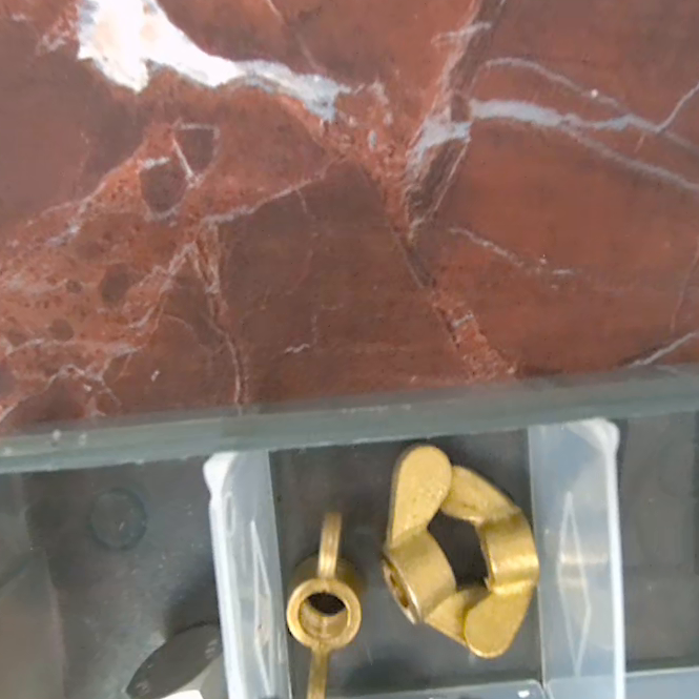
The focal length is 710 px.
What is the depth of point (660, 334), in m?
0.17
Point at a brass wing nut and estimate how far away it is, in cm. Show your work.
Position in the image: (475, 614)
Endpoints: (390, 515), (533, 593)
Size in the image = √((533 - 390)² + (593 - 515)²) = 163 px
Real size ≈ 3.7 cm
Depth = focal length × real size / size in the image = 710 × 3.7 / 163 = 16.1 cm
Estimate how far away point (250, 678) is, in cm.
12.8
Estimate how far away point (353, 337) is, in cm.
17.4
